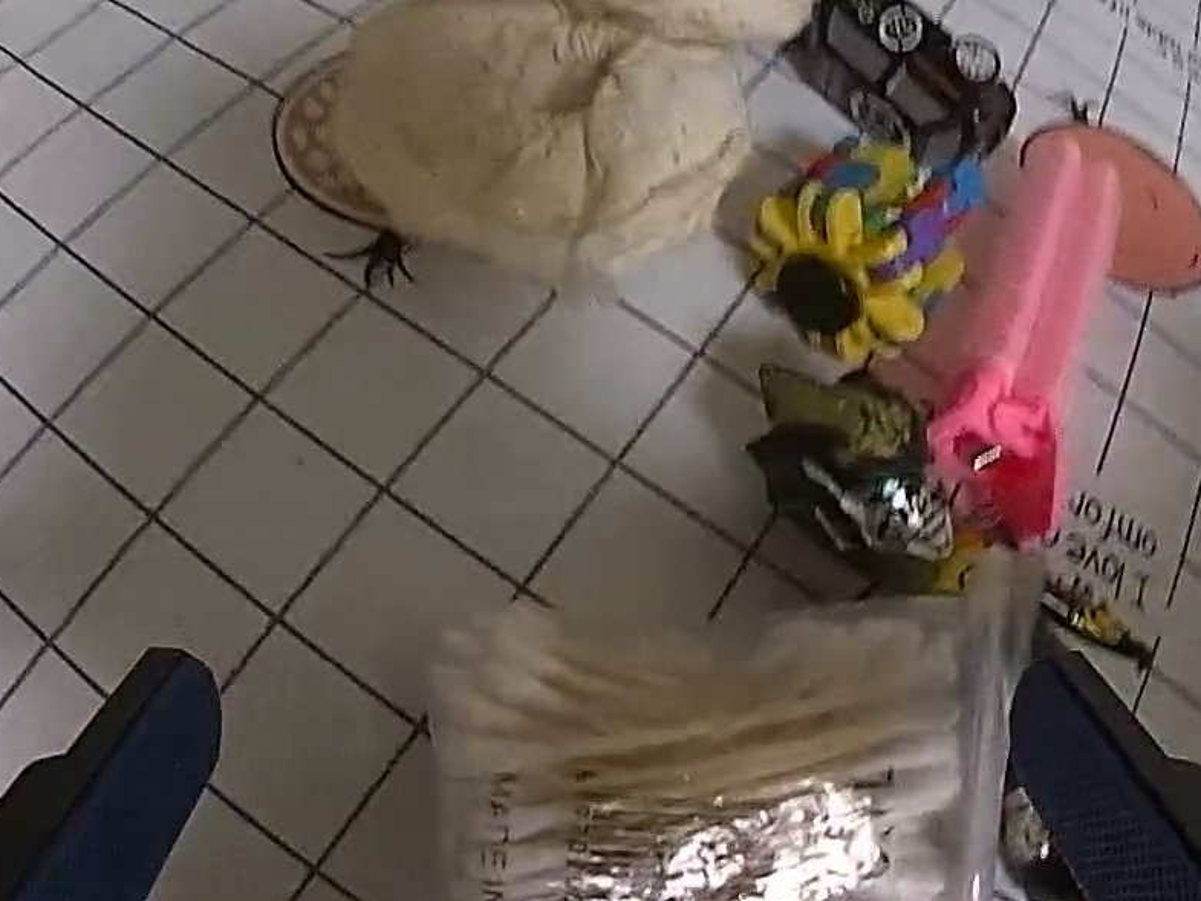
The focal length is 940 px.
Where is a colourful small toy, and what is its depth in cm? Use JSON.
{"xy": [855, 247], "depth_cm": 16.5}
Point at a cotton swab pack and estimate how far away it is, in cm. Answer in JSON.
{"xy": [729, 848], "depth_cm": 10.7}
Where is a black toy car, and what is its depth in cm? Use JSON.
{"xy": [872, 54], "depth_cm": 20.5}
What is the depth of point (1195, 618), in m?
0.18
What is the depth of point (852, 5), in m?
0.21
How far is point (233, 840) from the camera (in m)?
0.13
